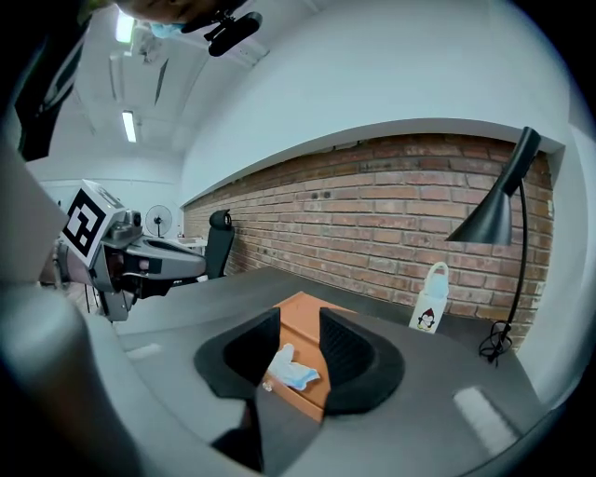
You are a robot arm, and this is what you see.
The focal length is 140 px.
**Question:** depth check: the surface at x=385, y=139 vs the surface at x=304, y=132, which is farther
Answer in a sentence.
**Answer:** Checking the surface at x=385, y=139 against the surface at x=304, y=132, the farther from the camera turns out to be the surface at x=304, y=132.

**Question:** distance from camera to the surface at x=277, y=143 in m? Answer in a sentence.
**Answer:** From where the picture was taken, the surface at x=277, y=143 is about 0.692m away.

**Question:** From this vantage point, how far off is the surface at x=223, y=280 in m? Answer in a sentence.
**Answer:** Relative to the camera, the surface at x=223, y=280 sits at a depth of 0.664m.

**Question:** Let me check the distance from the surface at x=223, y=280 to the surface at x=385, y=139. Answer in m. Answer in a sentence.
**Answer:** The estimated distance from the surface at x=385, y=139 to the surface at x=223, y=280 is 1.021m.

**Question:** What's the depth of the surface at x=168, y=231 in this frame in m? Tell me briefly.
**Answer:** The camera is separated from the surface at x=168, y=231 by 3.092m.

